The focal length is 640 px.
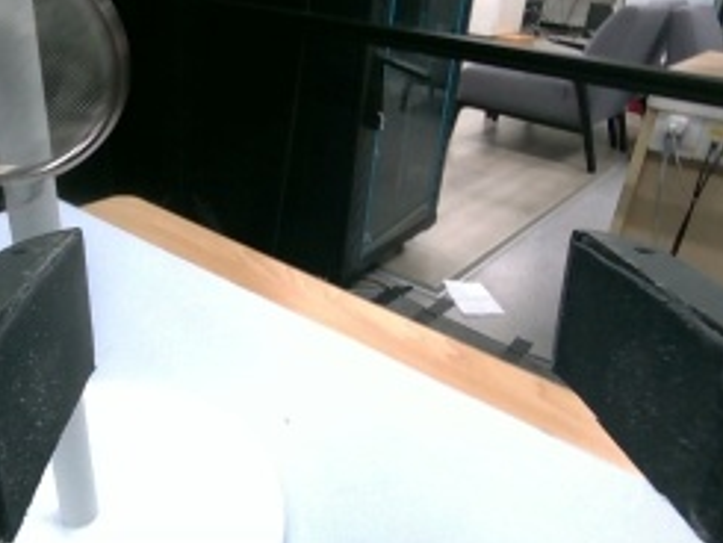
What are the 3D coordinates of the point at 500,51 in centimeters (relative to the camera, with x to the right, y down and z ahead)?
(23.0, -37.1, 109.6)

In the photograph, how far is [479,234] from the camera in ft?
7.86

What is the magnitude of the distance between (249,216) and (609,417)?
1599mm

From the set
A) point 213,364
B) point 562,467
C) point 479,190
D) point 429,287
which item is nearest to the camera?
point 562,467

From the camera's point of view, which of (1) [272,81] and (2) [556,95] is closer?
(1) [272,81]

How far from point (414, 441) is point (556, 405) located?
127 mm

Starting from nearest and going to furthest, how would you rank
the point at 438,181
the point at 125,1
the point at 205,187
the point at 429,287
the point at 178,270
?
1. the point at 178,270
2. the point at 125,1
3. the point at 205,187
4. the point at 429,287
5. the point at 438,181

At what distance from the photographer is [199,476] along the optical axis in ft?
1.14

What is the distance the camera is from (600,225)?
2568 mm

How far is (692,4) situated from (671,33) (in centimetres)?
16.3

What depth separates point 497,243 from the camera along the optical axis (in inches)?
92.09

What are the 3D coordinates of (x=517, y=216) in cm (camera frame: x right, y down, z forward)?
(59.9, -21.6, 258.0)

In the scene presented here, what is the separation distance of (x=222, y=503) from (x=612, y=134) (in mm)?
3677

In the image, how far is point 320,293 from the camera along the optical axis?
589 mm

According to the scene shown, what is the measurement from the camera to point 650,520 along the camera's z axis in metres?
0.38

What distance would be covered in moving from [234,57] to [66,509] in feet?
4.43

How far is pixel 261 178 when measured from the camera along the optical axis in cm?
158.8

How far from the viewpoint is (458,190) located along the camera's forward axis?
279.7 centimetres

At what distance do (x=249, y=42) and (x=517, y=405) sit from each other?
48.09 inches

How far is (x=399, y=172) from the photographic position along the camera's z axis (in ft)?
6.42

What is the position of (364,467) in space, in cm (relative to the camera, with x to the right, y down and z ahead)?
(0.0, 11.5, 38.5)

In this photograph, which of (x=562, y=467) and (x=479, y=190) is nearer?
(x=562, y=467)
